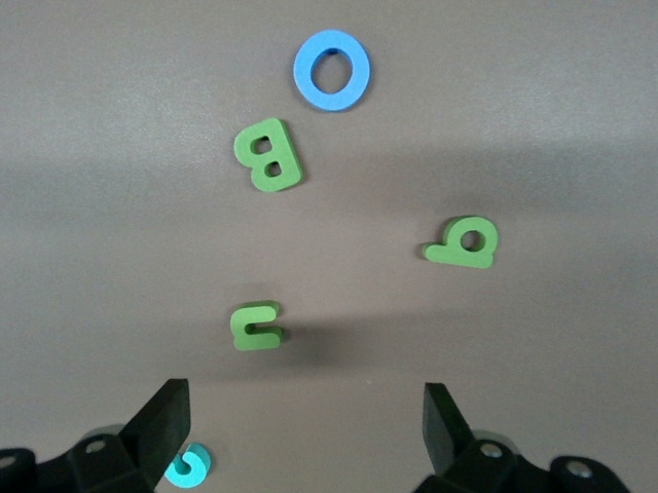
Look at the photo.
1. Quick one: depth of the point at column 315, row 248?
198mm
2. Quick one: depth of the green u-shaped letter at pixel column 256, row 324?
208mm
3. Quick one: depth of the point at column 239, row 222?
196mm
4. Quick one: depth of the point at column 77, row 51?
180mm
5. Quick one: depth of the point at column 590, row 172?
185mm
